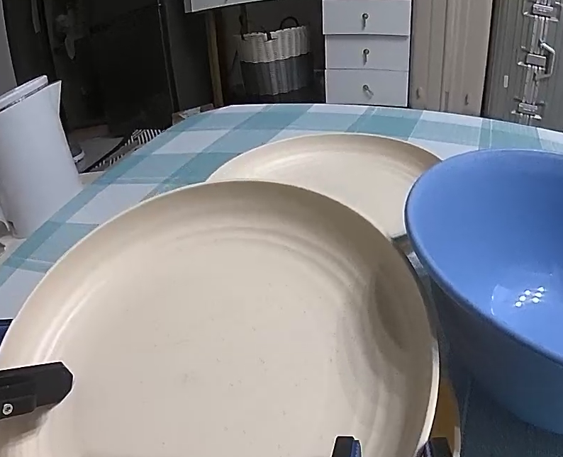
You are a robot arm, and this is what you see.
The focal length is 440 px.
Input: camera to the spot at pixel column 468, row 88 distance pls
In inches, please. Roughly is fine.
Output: 69 in.
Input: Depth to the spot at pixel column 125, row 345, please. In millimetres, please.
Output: 186 mm.
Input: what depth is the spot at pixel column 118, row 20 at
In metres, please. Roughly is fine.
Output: 2.12 m.
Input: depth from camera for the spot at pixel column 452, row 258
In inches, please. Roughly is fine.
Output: 8 in.
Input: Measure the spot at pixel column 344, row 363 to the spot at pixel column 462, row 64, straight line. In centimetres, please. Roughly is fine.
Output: 189 cm.
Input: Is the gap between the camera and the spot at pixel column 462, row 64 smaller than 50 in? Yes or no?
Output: No.
